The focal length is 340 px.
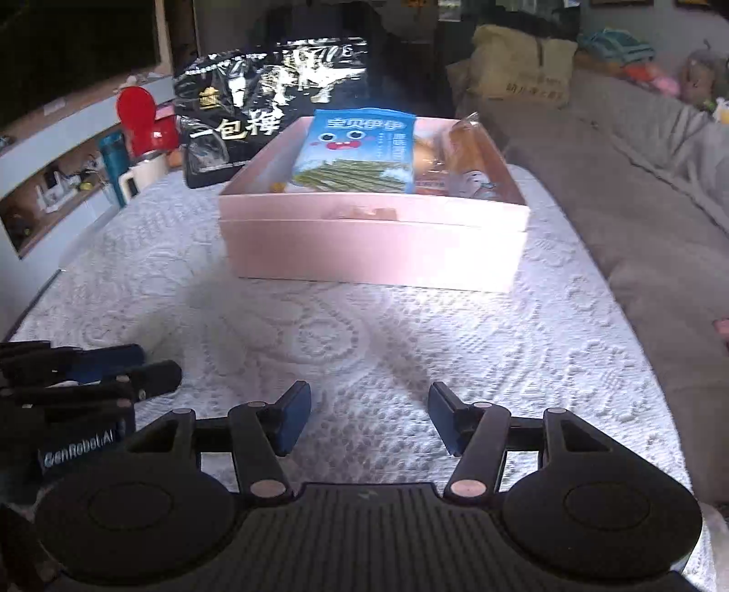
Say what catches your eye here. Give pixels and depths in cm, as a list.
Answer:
- grey sofa [647,182]: 60.6 cm
- large black snack bag [269,104]: 33.0 cm
- orange wrapped roll [469,141]: 27.1 cm
- pink box [373,246]: 20.6 cm

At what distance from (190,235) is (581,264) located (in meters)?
0.351

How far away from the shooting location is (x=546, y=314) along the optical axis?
0.202 m

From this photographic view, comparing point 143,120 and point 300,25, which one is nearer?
point 143,120

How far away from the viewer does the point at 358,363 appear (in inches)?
7.15

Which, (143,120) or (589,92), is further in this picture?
(589,92)

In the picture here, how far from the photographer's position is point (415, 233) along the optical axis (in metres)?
0.195

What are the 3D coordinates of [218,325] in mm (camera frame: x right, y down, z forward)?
(-97, 11, 204)

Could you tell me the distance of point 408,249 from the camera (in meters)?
0.204

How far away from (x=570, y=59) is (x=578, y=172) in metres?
1.158

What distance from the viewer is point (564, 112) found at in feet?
3.929

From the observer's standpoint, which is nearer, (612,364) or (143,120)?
(612,364)

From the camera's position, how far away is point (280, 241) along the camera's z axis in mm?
212

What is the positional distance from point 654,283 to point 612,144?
0.919 m

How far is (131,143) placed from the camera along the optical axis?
3.100 feet

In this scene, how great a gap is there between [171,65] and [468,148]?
9.300 feet

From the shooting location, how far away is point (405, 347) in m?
0.188

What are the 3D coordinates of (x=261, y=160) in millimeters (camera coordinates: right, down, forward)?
(-88, -123, 252)
